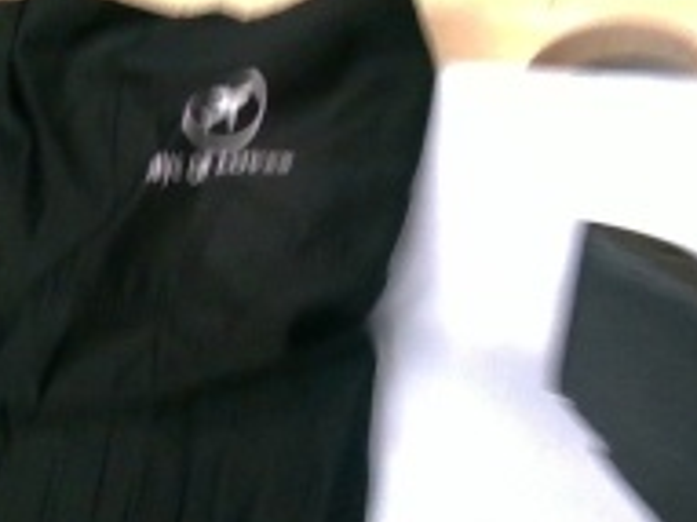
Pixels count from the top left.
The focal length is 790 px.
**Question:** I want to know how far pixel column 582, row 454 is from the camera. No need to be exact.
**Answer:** 16 centimeters

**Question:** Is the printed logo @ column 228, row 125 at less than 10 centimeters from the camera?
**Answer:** no

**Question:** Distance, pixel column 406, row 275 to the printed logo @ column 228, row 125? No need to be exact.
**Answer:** 7 centimeters

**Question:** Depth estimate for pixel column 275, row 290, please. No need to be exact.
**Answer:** 20 centimeters

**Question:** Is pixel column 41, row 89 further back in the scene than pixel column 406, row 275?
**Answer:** yes

